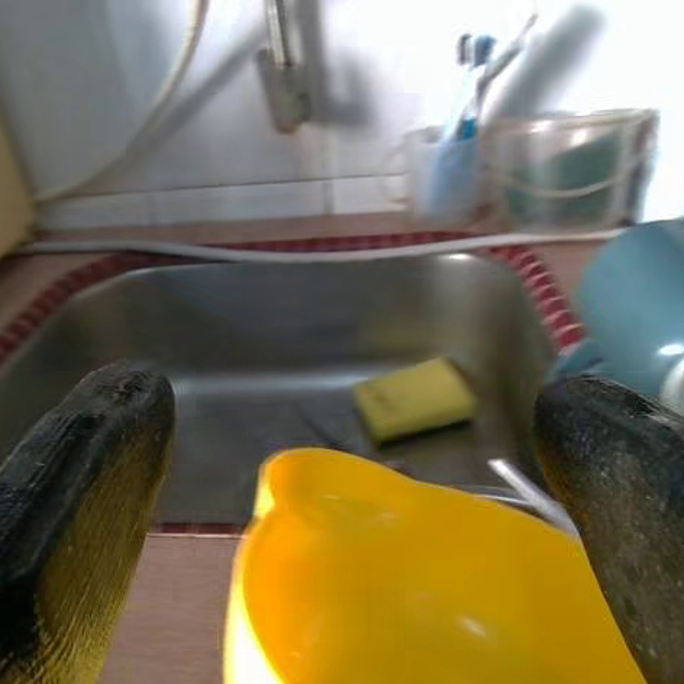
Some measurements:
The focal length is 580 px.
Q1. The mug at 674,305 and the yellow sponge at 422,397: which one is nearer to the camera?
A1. The mug.

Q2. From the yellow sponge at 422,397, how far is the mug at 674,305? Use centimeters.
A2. Approximately 28.7 cm.

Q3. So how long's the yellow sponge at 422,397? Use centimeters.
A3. Approximately 9.7 cm.

